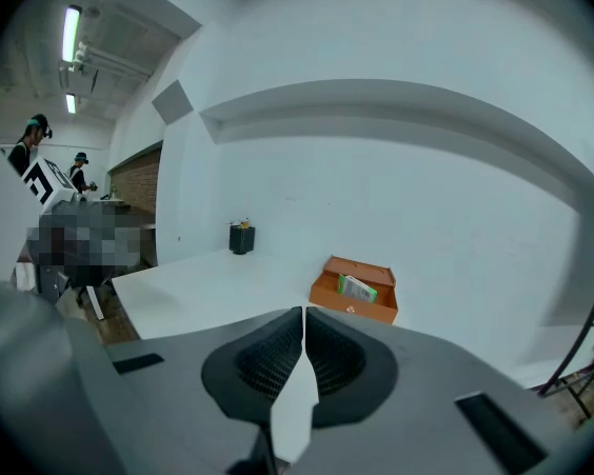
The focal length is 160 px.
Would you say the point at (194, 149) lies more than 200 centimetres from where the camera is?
No.

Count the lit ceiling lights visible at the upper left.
There are two lit ceiling lights.

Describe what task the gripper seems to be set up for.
It seems to be set up for a tabletop task of putting items into or taking them out of an open box.

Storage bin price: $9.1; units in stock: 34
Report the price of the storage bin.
$9.1

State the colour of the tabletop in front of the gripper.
The tabletop is white.

